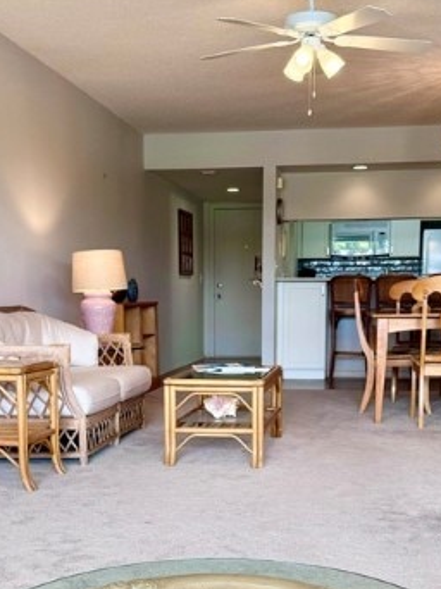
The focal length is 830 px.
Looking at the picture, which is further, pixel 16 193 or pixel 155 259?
pixel 155 259

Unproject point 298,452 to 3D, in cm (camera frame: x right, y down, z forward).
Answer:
(44, 88, 454)

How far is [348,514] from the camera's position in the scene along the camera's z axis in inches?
127

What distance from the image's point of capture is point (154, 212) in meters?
9.38

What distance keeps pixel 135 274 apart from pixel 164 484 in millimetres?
4869

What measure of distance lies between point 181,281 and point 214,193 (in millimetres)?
1414

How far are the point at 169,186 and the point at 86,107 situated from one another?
9.85 ft

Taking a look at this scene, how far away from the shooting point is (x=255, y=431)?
4.08 m

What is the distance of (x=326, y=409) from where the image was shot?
249 inches

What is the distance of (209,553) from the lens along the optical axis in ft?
8.79

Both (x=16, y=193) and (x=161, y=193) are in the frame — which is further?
(x=161, y=193)

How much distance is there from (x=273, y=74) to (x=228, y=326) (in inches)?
238

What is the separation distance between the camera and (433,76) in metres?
6.55

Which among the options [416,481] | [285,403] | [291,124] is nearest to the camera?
[416,481]

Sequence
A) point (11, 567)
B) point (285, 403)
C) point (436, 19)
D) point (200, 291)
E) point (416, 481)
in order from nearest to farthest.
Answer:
point (11, 567)
point (416, 481)
point (436, 19)
point (285, 403)
point (200, 291)

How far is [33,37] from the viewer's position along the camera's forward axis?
554cm

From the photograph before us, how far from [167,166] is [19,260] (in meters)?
3.51

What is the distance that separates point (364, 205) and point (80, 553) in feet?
23.5

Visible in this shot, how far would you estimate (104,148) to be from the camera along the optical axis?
25.0ft

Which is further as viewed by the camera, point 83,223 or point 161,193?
point 161,193

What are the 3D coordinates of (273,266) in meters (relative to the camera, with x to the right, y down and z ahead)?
(0.54, -0.27, 8.74)

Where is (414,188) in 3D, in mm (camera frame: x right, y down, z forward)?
(2081, -1098, 9216)

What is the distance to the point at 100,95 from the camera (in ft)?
23.6
